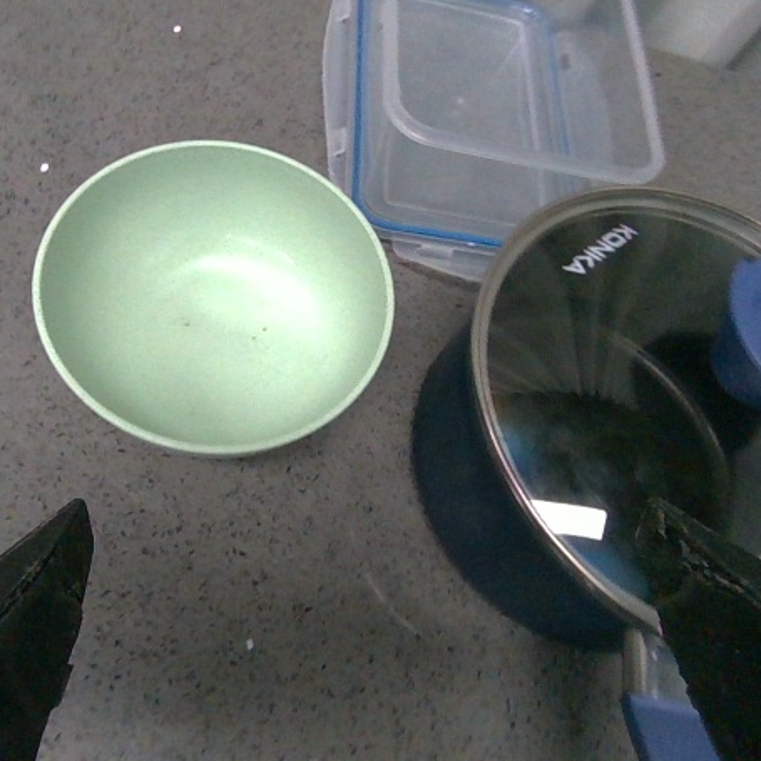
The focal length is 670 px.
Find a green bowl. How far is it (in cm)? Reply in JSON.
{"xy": [213, 285], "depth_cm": 30.2}
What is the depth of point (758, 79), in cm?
47.7
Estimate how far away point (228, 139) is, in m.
0.353
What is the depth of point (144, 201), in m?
0.273
